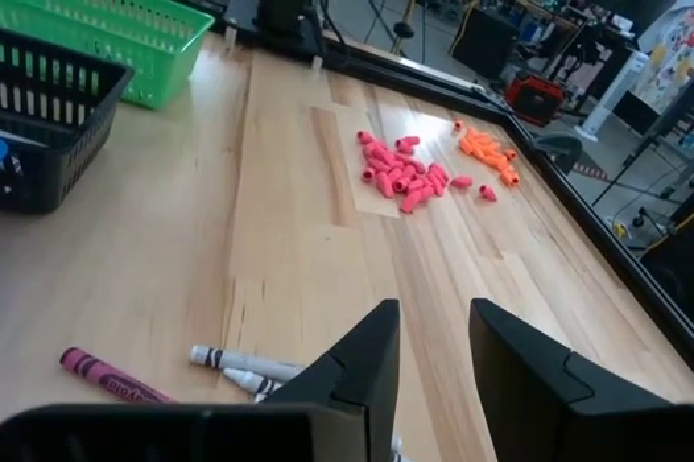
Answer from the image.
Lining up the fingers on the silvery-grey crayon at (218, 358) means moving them 0.096 meters to the left and 0.068 meters down.
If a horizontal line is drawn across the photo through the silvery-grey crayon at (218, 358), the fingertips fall above it.
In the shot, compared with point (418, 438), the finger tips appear higher.
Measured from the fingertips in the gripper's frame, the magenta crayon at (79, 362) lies 0.144 meters to the left, 0.055 meters down and 0.052 meters forward.
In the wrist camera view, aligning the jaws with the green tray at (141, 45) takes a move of 0.193 meters to the left and 0.078 meters up.
